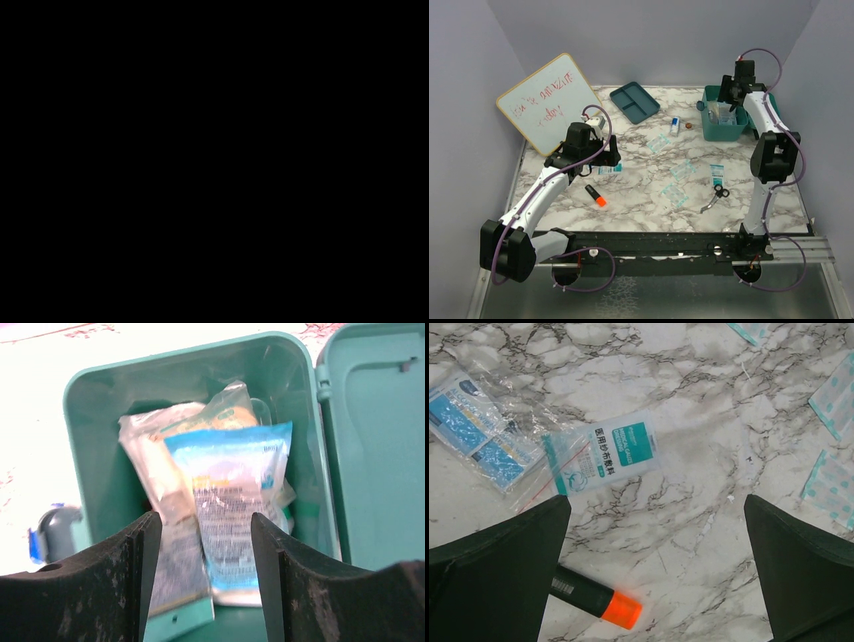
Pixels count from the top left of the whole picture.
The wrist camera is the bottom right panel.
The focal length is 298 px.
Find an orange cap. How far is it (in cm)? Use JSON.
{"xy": [624, 609], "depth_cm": 27.3}
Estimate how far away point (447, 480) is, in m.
0.242
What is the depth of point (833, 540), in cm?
8.9
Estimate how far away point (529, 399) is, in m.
0.253
